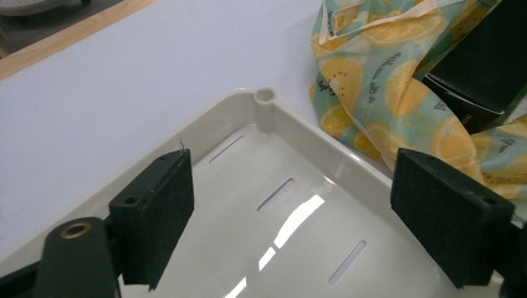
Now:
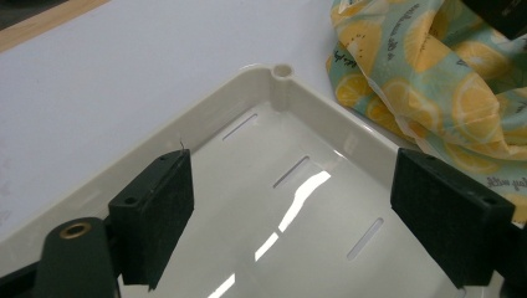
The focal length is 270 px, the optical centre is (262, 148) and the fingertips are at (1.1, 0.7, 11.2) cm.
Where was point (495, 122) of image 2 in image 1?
[474, 169]
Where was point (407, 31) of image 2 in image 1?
[388, 77]
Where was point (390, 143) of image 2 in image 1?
[378, 172]
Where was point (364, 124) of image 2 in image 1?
[351, 153]
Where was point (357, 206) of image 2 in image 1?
[341, 229]
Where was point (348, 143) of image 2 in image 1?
[334, 167]
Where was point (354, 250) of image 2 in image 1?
[338, 272]
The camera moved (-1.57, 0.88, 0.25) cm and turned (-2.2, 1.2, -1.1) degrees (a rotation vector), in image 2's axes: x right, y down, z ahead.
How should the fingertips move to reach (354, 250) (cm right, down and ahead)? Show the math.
Match in image 1: (338, 272)
Lens distortion: small
Corrected for the turn = (338, 272) rotated by (2.2, -1.2, 1.1) degrees = (328, 260)
Disparity in x = 328 - 354 = -26 px
Pixels from centre = 328 - 262 = 66 px
Depth = (focal length · move right - pixels from centre · move ahead) / disparity = (270 · (-1.57) - 66 · 0.25) / (-26) = (-423.9 - 16.5) / (-26) = -440.4 / (-26) = 16.9 cm
Right of the camera = (x - centre x) · depth / focal length = (354 - 262) · 16.9 / 270 = 5.8 cm
Down from the camera = (y - centre y) · depth / focal length = (250 - 148) · 16.9 / 270 = 6.4 cm
From the fingertips = (right, down, depth) - fingertips = (5.8, 6.4, 16.9) - (1.1, 0.7, 11.2) = (4.7, 5.7, 5.7) cm
Is that point where the fingertips would close? no
